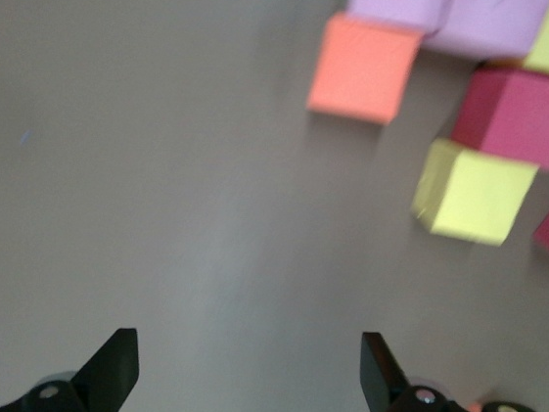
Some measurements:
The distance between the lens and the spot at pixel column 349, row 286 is 0.379 meters.
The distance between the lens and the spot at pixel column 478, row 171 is 0.275 meters.
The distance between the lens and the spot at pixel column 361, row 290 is 0.379 meters.
